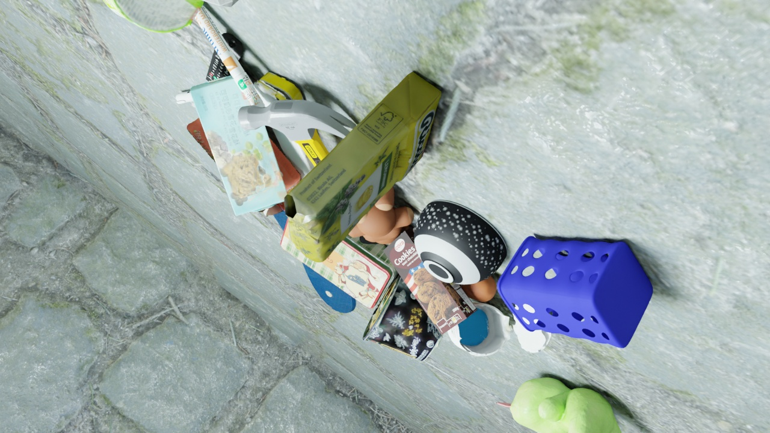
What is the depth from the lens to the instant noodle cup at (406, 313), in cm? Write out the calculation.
Edges: (400, 277), (363, 339)
Real size parallel to the image plane ≈ 12.3 cm
Size in the image = √((400 - 363)² + (339 - 277)²) = 72 px
Focal length ≈ 550 px
Distance from the camera = focal length × real size / size in the image = 550 × 12.3 / 72 = 94.0 cm
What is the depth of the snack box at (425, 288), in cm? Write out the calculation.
Edges: (396, 238), (461, 321)
Real size parallel to the image plane ≈ 14.5 cm
Size in the image = √((461 - 396)² + (321 - 238)²) = 105 px
Distance from the camera = focal length × real size / size in the image = 550 × 14.5 / 105 = 76.0 cm
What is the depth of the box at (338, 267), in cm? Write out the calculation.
Edges: (284, 225), (383, 291)
Real size parallel to the image plane ≈ 20.3 cm
Size in the image = √((383 - 284)² + (291 - 225)²) = 119 px
Distance from the camera = focal length × real size / size in the image = 550 × 20.3 / 119 = 93.8 cm
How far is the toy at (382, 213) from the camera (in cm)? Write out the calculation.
Edges: (349, 235), (394, 191)
Real size parallel to the image plane ≈ 8.8 cm
Size in the image = √((394 - 349)² + (235 - 191)²) = 63 px
Distance from the camera = focal length × real size / size in the image = 550 × 8.8 / 63 = 76.8 cm
